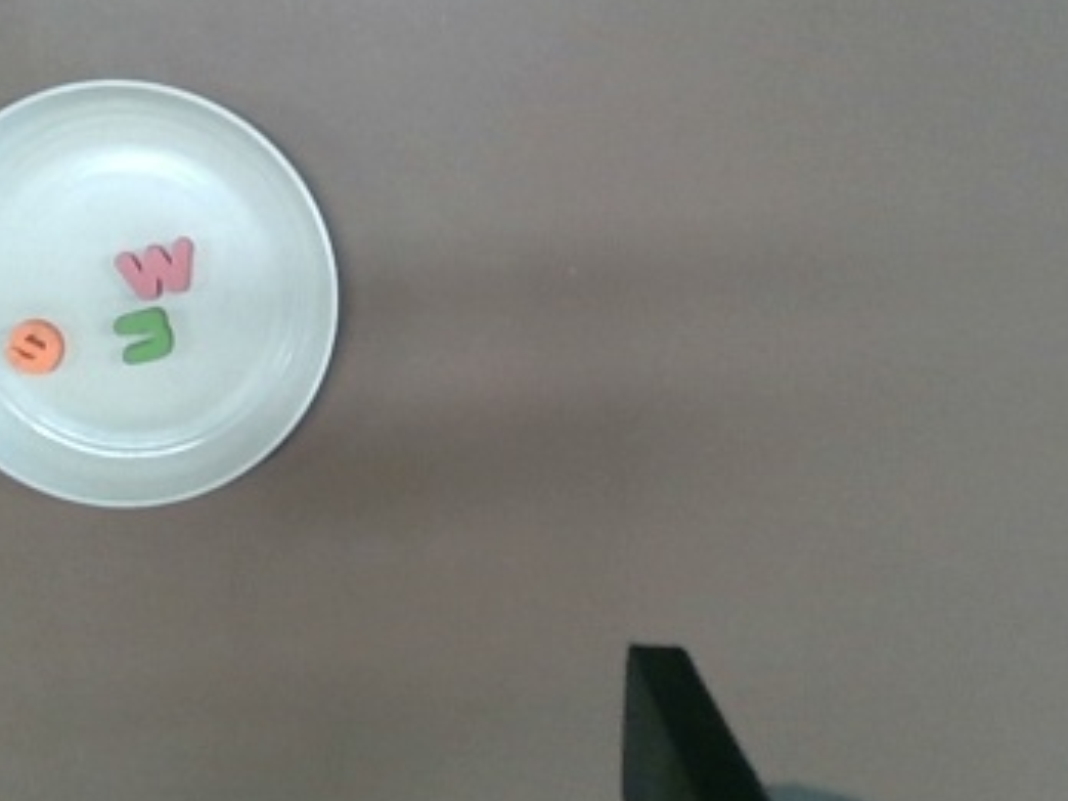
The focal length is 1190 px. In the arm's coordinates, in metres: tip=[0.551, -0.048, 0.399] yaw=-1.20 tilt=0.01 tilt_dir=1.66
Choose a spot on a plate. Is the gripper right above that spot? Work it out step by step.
Plate: at (121, 259)
Spot straight below the gripper: (339, 266)
Gap right in the image: about -0.101 m
Gap up in the image: about 0.004 m
Image right, in the arm's axes = (cos(yaw), sin(yaw)) = (cos(-1.20), sin(-1.20)) = (0.362, -0.932)
Image up, in the arm's axes = (-sin(yaw), cos(yaw)) = (0.932, 0.362)
Move = gap right * image right + gap up * image up = -0.101 * (0.362, -0.932) + 0.004 * (0.932, 0.362) = (-0.033, 0.096) m
New position = tip + move = (0.551, -0.048) + (-0.033, 0.096) = (0.518, 0.048) m
Length of the move = sqrt((-0.033)^2 + 0.096^2) = 0.102 m
Lined up (within 0.02 m)? 0.102 >= 0.02, so no
